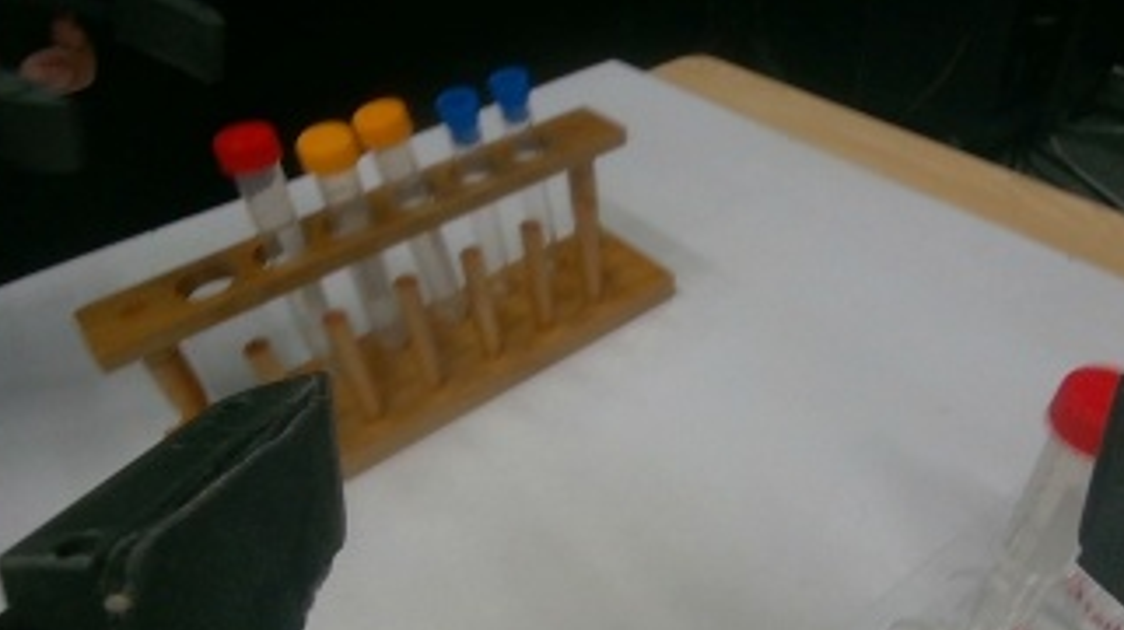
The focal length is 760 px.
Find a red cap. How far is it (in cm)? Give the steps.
Location: (1080, 411)
Edges: (1070, 442), (1092, 368)
Apparent span = √((1092 − 1070)² + (442 − 368)²) = 77 px
Actual span ≈ 1.8 cm
Distance = focal length × actual span ÷ apparent span = 760 × 1.8 ÷ 77 = 17.8 cm
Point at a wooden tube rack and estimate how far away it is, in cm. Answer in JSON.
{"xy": [586, 281], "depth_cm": 37.1}
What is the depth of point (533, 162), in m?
0.345
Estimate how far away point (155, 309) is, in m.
0.276
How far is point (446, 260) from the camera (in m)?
0.351
